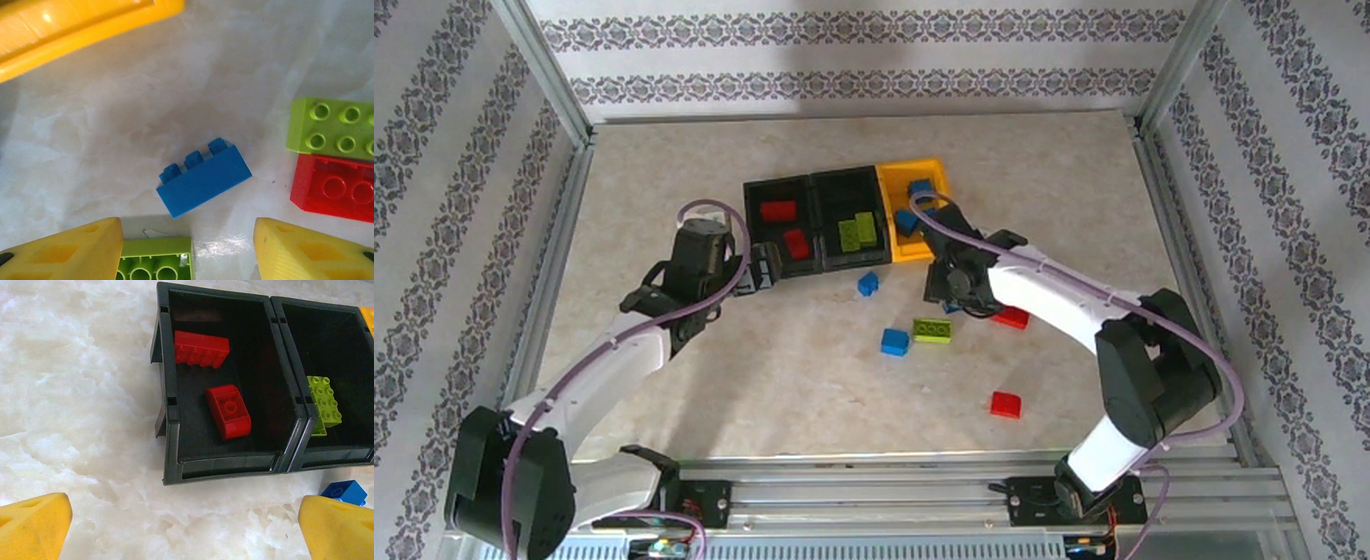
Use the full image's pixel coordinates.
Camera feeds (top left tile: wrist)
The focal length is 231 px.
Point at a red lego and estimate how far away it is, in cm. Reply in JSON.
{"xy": [336, 186], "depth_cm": 12.7}
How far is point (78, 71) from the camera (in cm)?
15.1
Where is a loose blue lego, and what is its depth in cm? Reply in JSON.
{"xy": [205, 184], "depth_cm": 12.0}
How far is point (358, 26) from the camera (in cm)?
13.9
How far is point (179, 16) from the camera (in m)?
0.14
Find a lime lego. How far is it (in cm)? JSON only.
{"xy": [333, 125], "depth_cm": 12.4}
